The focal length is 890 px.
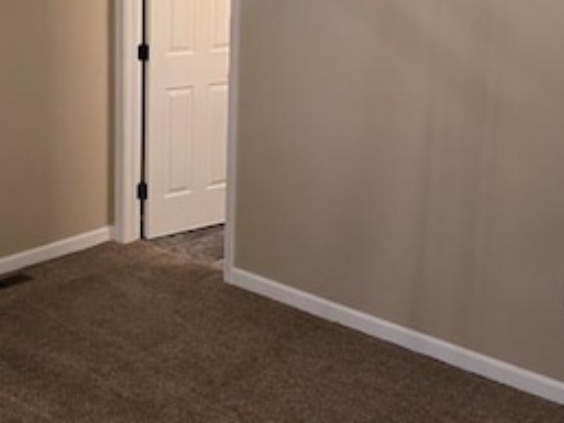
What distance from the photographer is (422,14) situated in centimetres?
332

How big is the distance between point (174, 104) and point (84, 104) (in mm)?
487

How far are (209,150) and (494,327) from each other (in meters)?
1.94

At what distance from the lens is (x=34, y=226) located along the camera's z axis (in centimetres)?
424

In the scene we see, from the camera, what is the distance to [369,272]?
3734 millimetres

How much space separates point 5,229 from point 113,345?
0.98 metres

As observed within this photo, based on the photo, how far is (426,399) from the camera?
10.8ft

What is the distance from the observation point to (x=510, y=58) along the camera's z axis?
3165 millimetres

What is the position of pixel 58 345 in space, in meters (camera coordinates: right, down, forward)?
(-0.87, 0.52, 3.46)

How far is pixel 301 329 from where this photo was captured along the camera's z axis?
3766mm

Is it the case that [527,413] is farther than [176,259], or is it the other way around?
[176,259]

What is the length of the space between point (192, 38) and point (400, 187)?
155 centimetres

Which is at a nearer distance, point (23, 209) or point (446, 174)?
point (446, 174)

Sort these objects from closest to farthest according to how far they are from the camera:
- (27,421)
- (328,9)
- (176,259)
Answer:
(27,421), (328,9), (176,259)

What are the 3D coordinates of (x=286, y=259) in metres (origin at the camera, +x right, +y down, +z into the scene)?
(0.01, 0.20, 3.98)

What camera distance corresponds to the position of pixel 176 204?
15.6 feet

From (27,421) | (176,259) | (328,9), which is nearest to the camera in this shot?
(27,421)

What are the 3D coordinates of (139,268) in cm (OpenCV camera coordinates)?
(-68, 27, 428)

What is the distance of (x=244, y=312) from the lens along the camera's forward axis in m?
3.89

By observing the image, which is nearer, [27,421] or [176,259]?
[27,421]

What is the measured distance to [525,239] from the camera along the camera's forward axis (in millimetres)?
3305

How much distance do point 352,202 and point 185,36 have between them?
1391 millimetres

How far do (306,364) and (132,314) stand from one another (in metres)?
0.78
